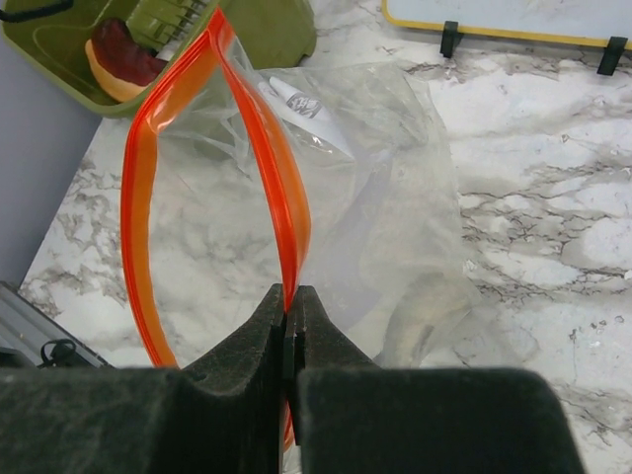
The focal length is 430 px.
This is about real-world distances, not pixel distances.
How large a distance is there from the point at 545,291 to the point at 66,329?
1.956 feet

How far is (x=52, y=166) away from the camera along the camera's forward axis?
26.86 inches

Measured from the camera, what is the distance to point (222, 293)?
19.66 inches

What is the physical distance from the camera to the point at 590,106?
39.0 cm

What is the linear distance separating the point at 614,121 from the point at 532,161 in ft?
0.241

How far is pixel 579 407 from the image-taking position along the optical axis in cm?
33.4

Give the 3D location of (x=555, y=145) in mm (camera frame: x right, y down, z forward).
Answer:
(220, -84, 394)

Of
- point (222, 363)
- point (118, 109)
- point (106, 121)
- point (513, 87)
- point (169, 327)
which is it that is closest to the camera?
point (222, 363)

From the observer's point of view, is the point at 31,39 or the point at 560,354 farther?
the point at 31,39

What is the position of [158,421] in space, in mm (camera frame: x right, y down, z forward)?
(-12, 14, 32)

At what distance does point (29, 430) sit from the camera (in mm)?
31

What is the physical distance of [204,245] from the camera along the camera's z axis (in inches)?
20.84

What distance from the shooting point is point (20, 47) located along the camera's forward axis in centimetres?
51.5

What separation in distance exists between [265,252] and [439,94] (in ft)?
0.841

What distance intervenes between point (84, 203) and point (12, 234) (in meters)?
0.138

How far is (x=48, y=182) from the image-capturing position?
68.4cm

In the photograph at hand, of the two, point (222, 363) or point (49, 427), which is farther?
point (222, 363)
